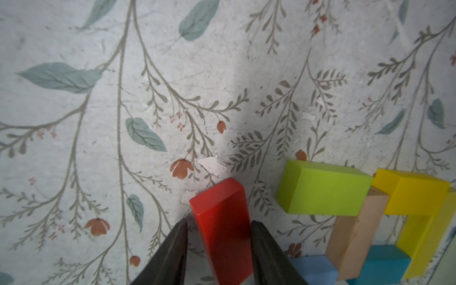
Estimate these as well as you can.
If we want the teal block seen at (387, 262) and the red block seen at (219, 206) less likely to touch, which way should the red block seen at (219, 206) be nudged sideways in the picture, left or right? left
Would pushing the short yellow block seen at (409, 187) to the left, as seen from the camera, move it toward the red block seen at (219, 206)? yes
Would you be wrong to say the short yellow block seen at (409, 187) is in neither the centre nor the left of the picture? no
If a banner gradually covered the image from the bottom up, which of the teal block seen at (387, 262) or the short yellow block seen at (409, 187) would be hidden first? the teal block
